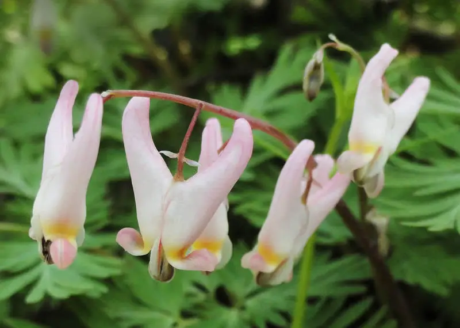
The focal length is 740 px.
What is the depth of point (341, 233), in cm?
11.6
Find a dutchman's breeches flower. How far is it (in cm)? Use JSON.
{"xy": [66, 179], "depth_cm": 7.4}
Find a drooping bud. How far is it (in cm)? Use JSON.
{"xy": [314, 76], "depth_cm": 9.1}
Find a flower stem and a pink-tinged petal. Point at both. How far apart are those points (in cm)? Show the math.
Flower stem: at (211, 109), depth ≈ 8.1 cm
Pink-tinged petal: at (145, 168), depth ≈ 7.5 cm
Difference across the image ≈ 0.9 cm
Depth difference = 8.1 − 7.5 = 0.6 cm
Distance = √(difference across the image² + depth difference²) = √(0.9² + 0.6²) = 1.1 cm
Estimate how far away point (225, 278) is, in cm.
11.6
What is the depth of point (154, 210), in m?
0.074
